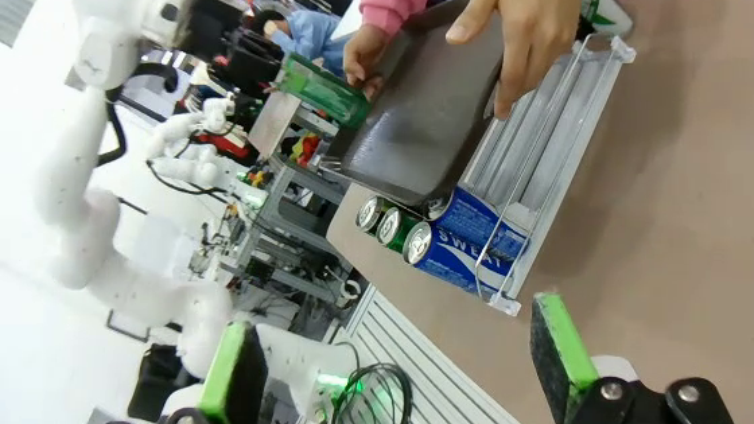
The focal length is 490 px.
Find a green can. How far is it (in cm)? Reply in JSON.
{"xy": [306, 80], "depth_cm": 61.5}
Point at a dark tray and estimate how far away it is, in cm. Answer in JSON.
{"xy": [414, 146], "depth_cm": 56.4}
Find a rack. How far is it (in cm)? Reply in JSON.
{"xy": [521, 170], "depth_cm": 68.2}
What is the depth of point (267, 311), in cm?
339.6
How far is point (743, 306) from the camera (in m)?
0.35
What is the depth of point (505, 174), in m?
0.71
